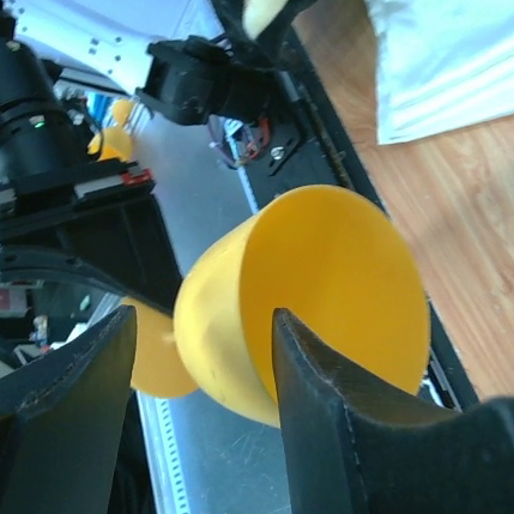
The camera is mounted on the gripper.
How far in front of the end effector tip, along its axis, is the white cloth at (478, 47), in centimeters? No need to be exact. Tell me briefly.
Answer:
Approx. 24cm.
How far must the arm move sideways so the gripper is aligned with the white cloth, in centimeters? No need to be exact. Tell me briefly.
Answer:
About 19cm to the right.
